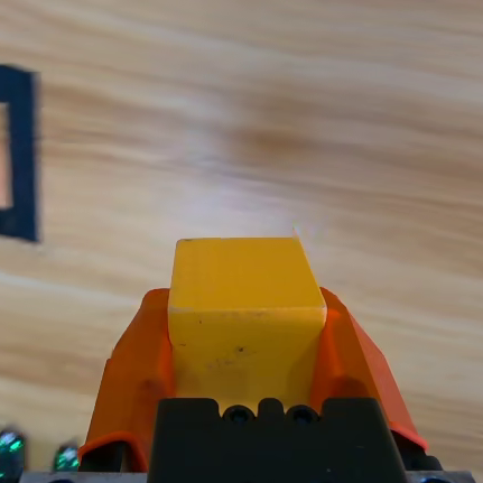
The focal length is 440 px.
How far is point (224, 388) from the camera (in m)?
0.130
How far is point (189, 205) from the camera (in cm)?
25.9
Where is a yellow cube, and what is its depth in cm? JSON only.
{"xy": [247, 305], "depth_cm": 11.9}
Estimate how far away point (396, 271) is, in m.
0.265
